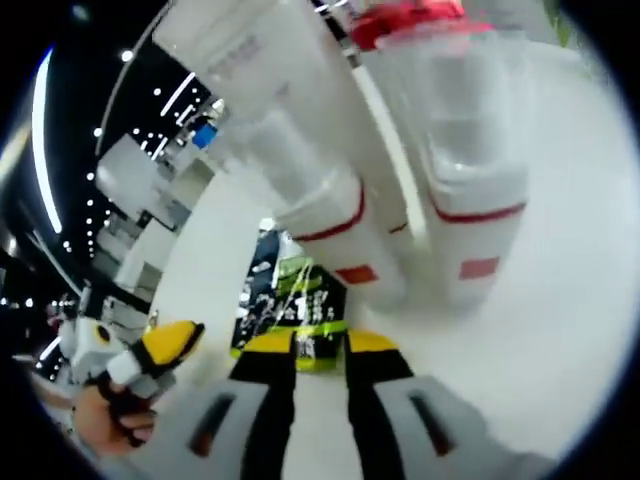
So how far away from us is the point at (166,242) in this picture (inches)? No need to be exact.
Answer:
61
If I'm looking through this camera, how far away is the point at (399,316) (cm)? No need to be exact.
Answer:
11
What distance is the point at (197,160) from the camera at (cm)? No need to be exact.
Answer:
293
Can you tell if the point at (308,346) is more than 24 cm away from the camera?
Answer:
No.
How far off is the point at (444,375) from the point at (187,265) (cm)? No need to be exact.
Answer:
41
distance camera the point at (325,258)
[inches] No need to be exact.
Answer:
3
